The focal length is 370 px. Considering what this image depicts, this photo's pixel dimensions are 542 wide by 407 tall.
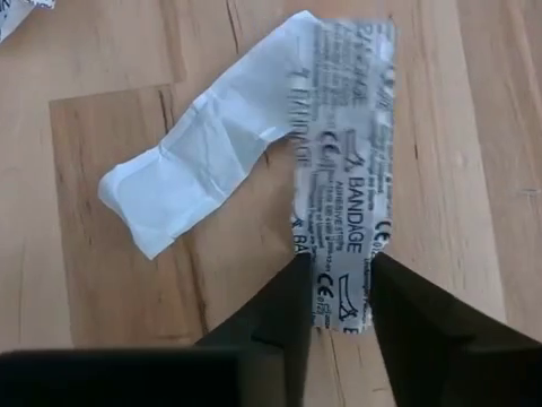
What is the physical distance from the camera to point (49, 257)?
4.09 inches

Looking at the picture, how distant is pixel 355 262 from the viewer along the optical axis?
90mm

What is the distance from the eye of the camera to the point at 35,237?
0.104 metres

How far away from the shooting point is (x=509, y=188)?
0.091 meters

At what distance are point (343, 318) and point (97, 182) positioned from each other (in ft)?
0.243

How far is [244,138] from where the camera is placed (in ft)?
0.307

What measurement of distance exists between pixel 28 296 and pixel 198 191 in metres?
0.055

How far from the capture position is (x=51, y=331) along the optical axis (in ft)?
0.341

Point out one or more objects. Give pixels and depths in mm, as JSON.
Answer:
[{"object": "white printed bandage packet", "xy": [343, 147], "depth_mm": 90}]

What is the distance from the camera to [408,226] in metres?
0.094

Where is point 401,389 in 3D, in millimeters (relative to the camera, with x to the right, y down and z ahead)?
(28, 40, 77)

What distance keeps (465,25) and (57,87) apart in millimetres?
110

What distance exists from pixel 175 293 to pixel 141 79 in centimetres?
5.7

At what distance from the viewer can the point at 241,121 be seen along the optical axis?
0.307ft

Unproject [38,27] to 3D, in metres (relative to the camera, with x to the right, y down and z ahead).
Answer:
(-0.061, -0.047, 0.104)
